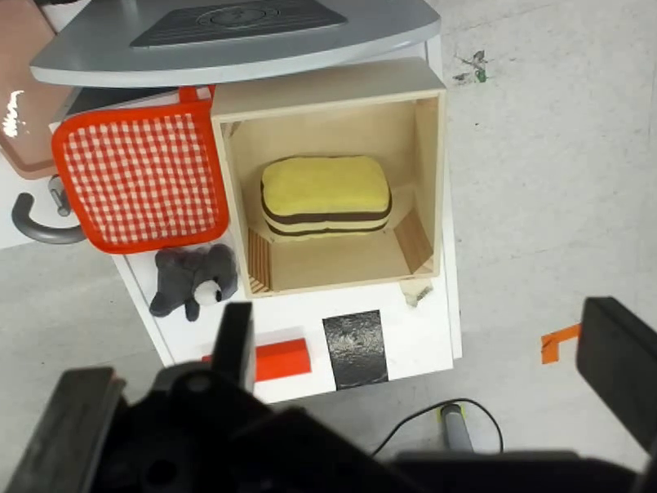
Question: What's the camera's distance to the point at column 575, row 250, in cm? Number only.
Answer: 152.1

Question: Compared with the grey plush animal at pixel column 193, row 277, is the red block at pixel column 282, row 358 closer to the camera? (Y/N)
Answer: N

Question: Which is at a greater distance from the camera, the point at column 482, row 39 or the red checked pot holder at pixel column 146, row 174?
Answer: point at column 482, row 39

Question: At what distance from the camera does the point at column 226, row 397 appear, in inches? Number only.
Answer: 4.3

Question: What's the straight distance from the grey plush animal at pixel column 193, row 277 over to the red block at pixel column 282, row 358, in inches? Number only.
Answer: 4.7

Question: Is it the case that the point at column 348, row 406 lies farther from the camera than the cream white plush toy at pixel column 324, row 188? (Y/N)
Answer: Y

